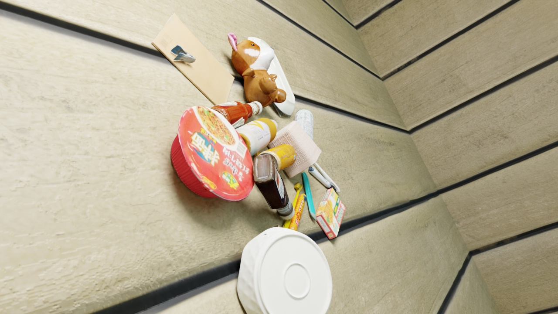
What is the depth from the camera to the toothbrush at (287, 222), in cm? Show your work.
Edges: (299, 182), (286, 227)
True size parallel to the image plane ≈ 11.4 cm
Size in pixels = sqrt((299 - 286)^2 + (227 - 182)^2) = 47 px
Focal length ≈ 400 px
Depth = focal length * true size / size in pixels = 400 * 11.4 / 47 = 97.0 cm
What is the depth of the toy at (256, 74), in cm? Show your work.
Edges: (229, 33), (284, 101)
True size parallel to the image plane ≈ 22.9 cm
Size in pixels = sqrt((284 - 229)^2 + (101 - 33)^2) = 87 px
Depth = focal length * true size / size in pixels = 400 * 22.9 / 87 = 105.3 cm
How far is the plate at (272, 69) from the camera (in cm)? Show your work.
Edges: (259, 38), (290, 115)
True size parallel to the image plane ≈ 25.0 cm
Size in pixels = sqrt((290 - 259)^2 + (115 - 38)^2) = 83 px
Depth = focal length * true size / size in pixels = 400 * 25.0 / 83 = 120.5 cm
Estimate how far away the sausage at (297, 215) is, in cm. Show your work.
Edges: (303, 194), (292, 229)
True size parallel to the image plane ≈ 9.0 cm
Size in pixels = sqrt((303 - 292)^2 + (229 - 194)^2) = 37 px
Depth = focal length * true size / size in pixels = 400 * 9.0 / 37 = 97.3 cm
